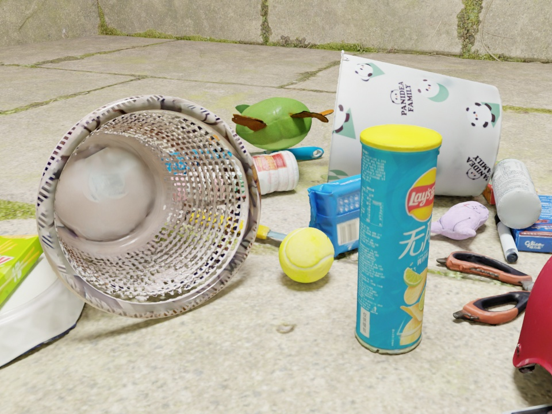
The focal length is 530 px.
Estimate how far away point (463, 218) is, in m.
0.735
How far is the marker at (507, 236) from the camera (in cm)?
73.3
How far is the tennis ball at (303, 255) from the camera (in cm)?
61.9
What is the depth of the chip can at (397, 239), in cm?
49.8
